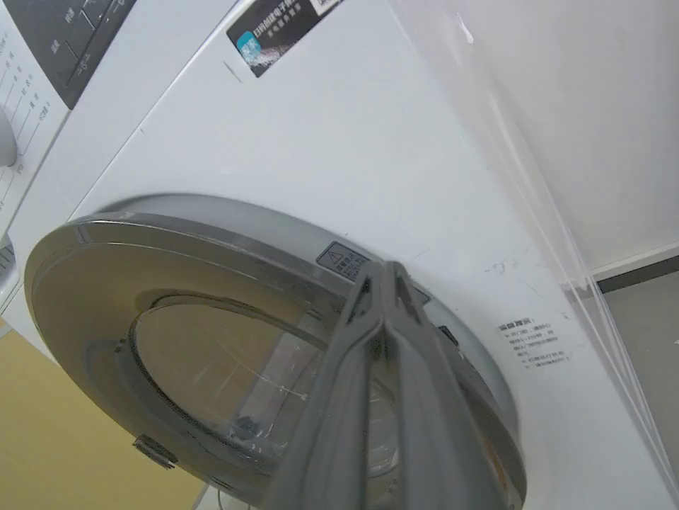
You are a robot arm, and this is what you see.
3D distance between the spot at pixel (245, 472) and the spot at pixel (381, 246)	0.412 metres
viewer distance to the spot at pixel (245, 472)	0.465 metres
Euclidean the spot at pixel (264, 144)–the spot at pixel (51, 195)	0.214 metres
